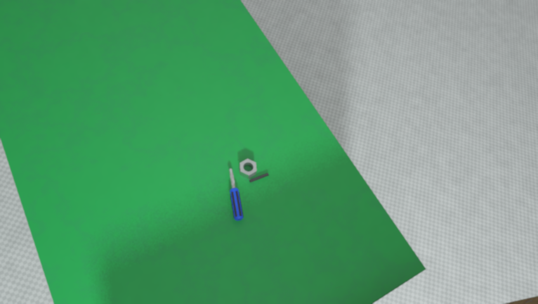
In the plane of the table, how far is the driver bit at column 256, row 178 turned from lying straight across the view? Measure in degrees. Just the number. 26
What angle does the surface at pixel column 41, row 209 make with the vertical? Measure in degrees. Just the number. 90
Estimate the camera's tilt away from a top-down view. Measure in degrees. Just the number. 29
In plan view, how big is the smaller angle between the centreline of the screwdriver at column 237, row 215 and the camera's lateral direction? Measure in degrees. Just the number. 79
